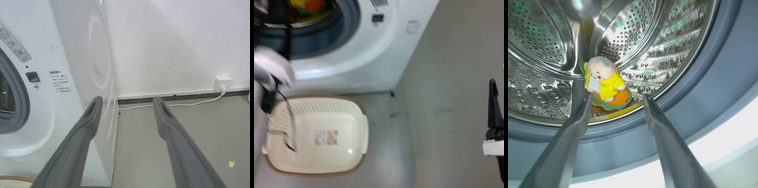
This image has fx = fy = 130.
The actual distance between the grey gasket near (715, 86) and pixel (641, 139) is close to 0.131 m.
A straight line from pixel (704, 129) to pixel (706, 78) would be 0.066 m long.
Looking through the camera, the grey gasket near (715, 86) is about 0.169 m away.
